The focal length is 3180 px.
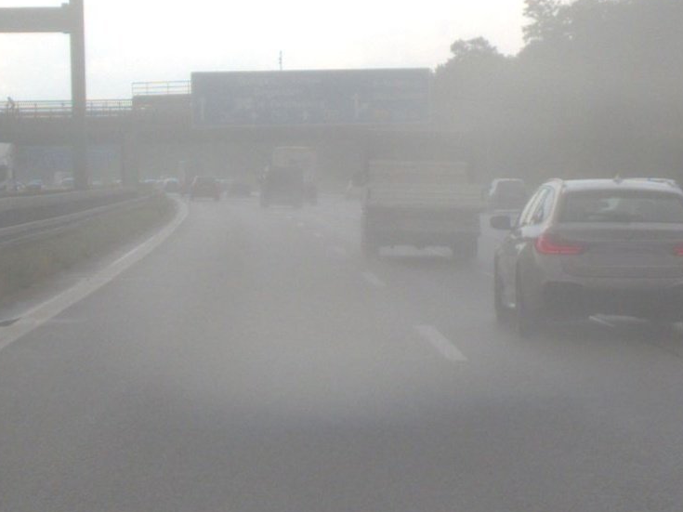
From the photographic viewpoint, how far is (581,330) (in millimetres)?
27630

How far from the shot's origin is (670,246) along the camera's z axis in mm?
27534

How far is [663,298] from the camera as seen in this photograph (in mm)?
27585

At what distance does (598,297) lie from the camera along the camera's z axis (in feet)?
90.7

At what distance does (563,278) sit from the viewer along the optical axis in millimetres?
27617

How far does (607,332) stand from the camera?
27623 millimetres
